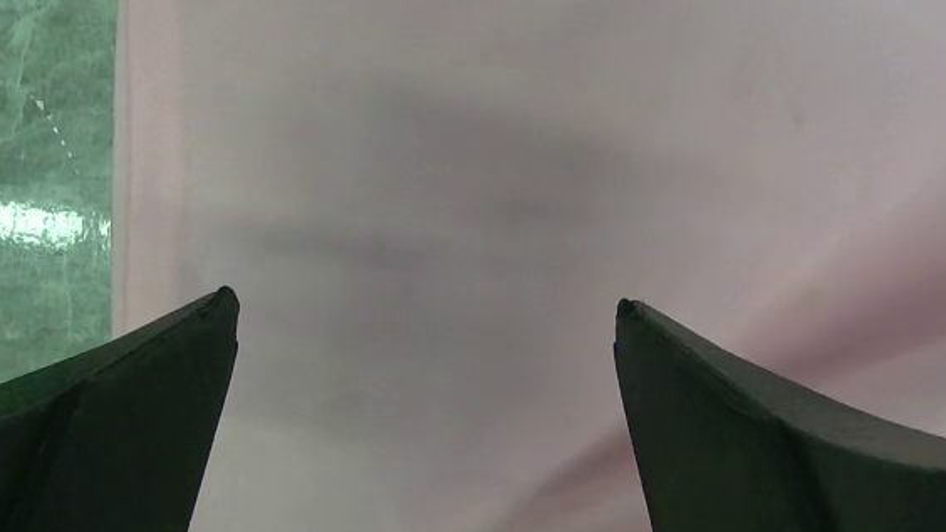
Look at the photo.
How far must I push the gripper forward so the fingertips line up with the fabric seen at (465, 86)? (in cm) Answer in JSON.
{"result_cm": 11.2}
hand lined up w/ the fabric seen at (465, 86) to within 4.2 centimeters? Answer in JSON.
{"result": true}
